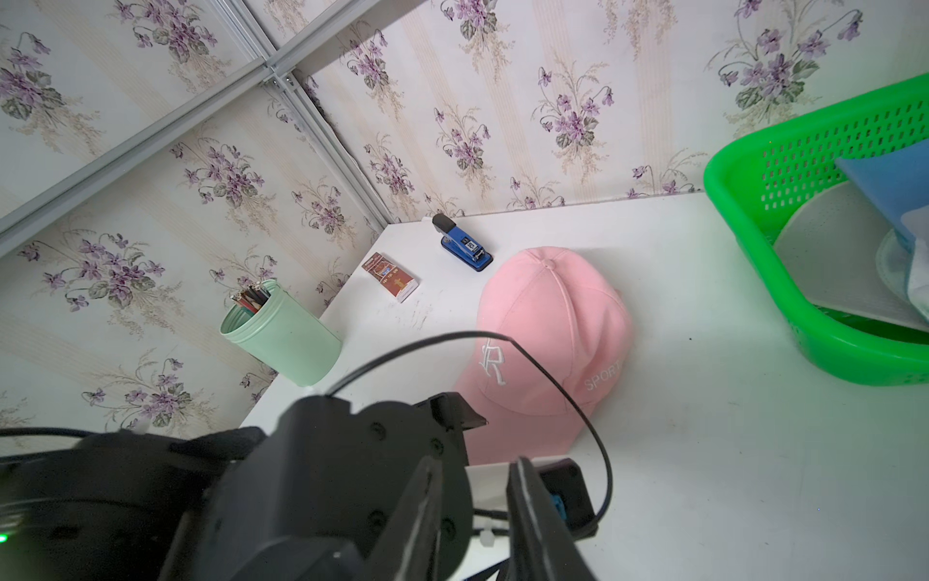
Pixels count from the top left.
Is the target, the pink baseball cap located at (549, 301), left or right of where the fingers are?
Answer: Right.
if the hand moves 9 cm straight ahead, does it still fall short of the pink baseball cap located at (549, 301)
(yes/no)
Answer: Yes.
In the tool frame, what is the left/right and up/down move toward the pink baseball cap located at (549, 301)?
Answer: Right 8.0 cm / down 6.8 cm.
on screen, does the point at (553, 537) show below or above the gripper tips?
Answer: Below.
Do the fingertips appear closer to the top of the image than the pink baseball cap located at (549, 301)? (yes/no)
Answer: No.
